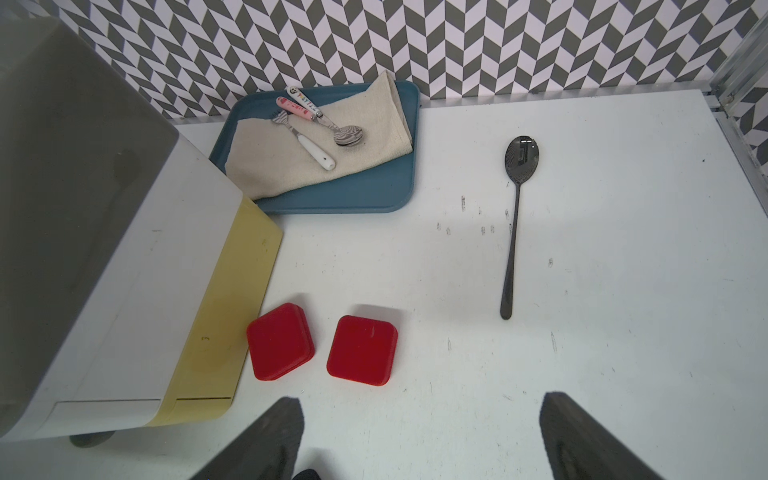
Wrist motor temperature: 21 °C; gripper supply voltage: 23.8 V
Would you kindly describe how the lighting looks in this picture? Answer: The lighting is soft and somewhat dim, though the objects are still easy to see.
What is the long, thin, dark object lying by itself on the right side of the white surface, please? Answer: A long-handled spoon
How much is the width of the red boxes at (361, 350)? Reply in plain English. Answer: Looks like 63 mm.
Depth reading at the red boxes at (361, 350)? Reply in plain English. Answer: Maybe 261 mm.
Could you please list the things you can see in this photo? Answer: There is a blue tray holding a beige cloth and some utensils, a long dark spoon, two red square objects, a large white and yellow object, and dark gripper parts at the bottom edge.
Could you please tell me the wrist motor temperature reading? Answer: The wrist motor temperature reading is 21 °C.
